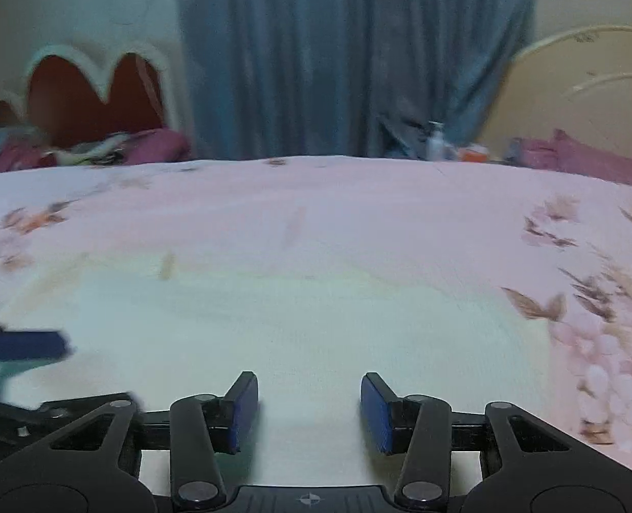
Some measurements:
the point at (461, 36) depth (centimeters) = 113.1
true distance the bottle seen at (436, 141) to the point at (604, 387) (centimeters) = 119.9
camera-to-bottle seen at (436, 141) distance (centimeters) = 124.4
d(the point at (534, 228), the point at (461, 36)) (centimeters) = 117.1
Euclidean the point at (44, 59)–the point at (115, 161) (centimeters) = 87.6
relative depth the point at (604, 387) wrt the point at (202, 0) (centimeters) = -101.7
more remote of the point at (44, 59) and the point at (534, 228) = point at (44, 59)
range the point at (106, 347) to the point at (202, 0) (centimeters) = 147.1
